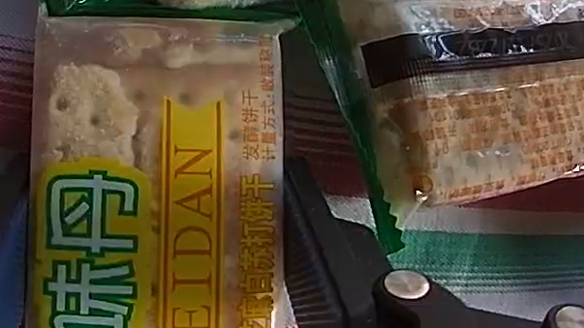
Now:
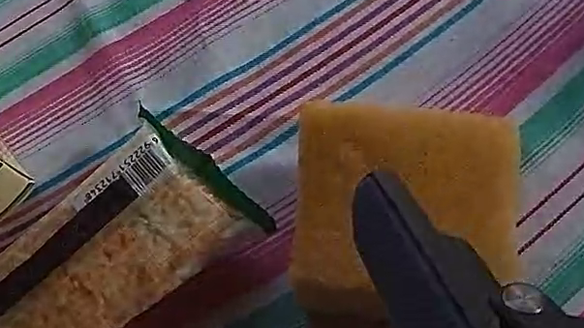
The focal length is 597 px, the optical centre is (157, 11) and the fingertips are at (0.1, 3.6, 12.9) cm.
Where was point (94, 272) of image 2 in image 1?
[568, 99]
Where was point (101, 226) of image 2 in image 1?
out of view
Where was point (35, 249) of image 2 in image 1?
[500, 24]
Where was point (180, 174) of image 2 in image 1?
out of view
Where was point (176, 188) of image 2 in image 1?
out of view
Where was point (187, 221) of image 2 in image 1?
out of view
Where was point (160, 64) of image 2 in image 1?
out of view
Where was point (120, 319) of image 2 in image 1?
[566, 169]
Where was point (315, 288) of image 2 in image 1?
out of view
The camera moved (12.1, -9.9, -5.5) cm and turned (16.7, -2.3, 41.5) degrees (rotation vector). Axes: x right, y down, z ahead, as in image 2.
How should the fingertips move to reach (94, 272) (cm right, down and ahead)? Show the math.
In image 1: (568, 99)
Lens distortion: too large to triangulate
Depth by eye ≈ 16.6 cm
Right of the camera ≈ -1.9 cm
Down from the camera ≈ 7.8 cm
From the fingertips = (right, down, depth) - fingertips = (-1.9, 7.8, 16.6) - (0.1, 3.6, 12.9) = (-2.0, 4.2, 3.7) cm
Would the fingertips close on that exact spot? no
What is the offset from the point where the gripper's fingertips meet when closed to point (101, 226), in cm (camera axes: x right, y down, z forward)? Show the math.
In image 1: out of view, so can't triangulate
Depth by eye ≈ 17.3 cm
Right of the camera ≈ -1.7 cm
Down from the camera ≈ 6.6 cm
From the fingertips = (right, down, depth) - fingertips = (-1.7, 6.6, 17.3) - (0.1, 3.6, 12.9) = (-1.8, 3.0, 4.4) cm
Would the fingertips close on that exact spot? no
